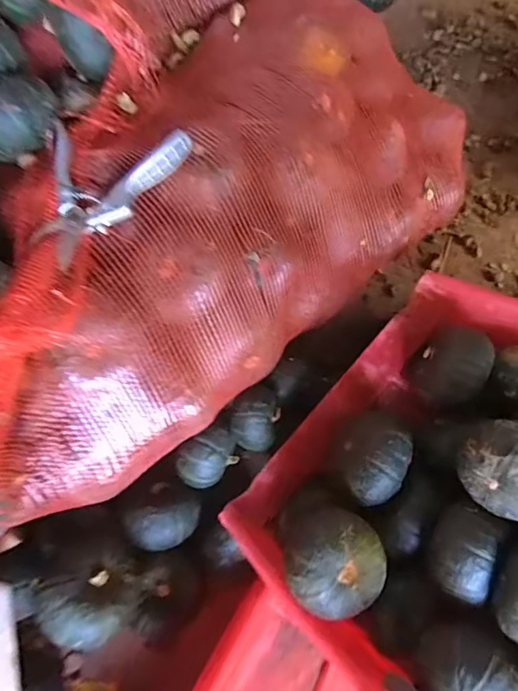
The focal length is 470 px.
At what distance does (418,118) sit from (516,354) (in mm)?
324

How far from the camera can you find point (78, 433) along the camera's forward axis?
18.93 inches

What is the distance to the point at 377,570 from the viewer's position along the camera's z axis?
47.2 cm

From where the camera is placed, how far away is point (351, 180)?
1.874 ft

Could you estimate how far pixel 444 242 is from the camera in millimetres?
744

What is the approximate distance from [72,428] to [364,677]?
0.372 m

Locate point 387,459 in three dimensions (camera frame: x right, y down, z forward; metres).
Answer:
(0.135, 0.120, 0.500)

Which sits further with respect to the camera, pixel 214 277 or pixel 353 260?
pixel 353 260

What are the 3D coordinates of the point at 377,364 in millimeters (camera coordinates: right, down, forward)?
(148, 24, 593)

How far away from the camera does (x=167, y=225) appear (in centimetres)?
48.7

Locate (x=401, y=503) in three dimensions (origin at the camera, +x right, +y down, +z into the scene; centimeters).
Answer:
(15.3, 17.0, 51.1)

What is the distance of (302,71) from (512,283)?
443mm

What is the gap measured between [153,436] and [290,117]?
386 millimetres

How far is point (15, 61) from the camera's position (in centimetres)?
50.5

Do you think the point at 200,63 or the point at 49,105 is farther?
the point at 200,63

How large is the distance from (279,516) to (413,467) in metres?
0.166

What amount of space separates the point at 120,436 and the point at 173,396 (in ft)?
0.228

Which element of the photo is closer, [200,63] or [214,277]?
[214,277]

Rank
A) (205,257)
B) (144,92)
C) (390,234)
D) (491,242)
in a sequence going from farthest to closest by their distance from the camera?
(491,242)
(390,234)
(144,92)
(205,257)

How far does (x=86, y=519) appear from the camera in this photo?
55.5 cm

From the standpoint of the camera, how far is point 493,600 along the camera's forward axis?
17.43 inches

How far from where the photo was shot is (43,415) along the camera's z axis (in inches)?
18.44

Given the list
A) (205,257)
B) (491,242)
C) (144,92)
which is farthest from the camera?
(491,242)
